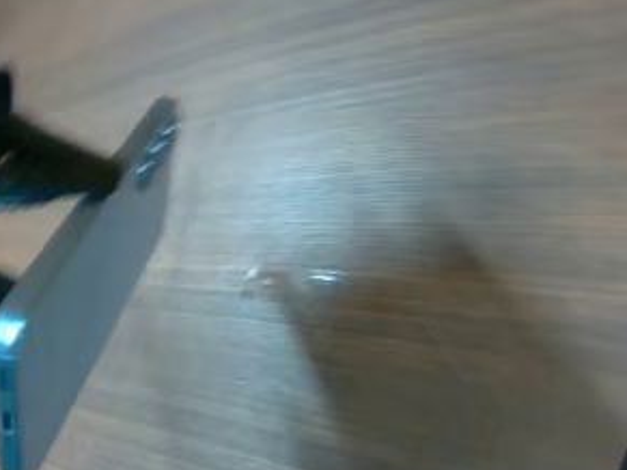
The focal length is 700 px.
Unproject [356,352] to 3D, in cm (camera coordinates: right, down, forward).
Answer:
(1.9, 5.2, 31.2)

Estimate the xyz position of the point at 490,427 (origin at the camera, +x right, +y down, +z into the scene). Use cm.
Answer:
(6.6, 7.2, 26.7)

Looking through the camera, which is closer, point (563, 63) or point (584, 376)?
point (584, 376)

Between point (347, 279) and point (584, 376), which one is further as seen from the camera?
point (347, 279)

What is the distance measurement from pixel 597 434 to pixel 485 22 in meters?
0.184

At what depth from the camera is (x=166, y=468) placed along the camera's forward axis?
36.2 cm

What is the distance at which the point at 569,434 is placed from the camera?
9.83 inches

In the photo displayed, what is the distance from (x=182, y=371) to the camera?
37.6 centimetres

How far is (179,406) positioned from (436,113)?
0.655 feet

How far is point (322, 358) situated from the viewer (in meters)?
0.323

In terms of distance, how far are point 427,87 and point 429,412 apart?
0.149m

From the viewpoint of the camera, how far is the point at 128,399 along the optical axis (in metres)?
0.395

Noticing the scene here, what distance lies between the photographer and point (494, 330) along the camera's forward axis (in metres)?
0.277

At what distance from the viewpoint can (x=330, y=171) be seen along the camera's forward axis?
353mm

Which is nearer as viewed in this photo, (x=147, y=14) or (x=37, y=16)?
(x=147, y=14)

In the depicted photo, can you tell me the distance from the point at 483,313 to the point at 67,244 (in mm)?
164

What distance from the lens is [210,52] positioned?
446mm

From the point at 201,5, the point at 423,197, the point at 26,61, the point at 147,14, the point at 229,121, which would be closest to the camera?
the point at 423,197

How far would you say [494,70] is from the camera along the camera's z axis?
312 mm

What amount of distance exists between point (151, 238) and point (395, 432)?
12.7 centimetres

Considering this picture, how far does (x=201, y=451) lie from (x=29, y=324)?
0.197 m

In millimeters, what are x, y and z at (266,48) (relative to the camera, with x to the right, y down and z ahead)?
(-29, -111, 412)

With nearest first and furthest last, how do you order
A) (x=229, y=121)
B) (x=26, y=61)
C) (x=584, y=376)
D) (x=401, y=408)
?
(x=584, y=376) → (x=401, y=408) → (x=229, y=121) → (x=26, y=61)
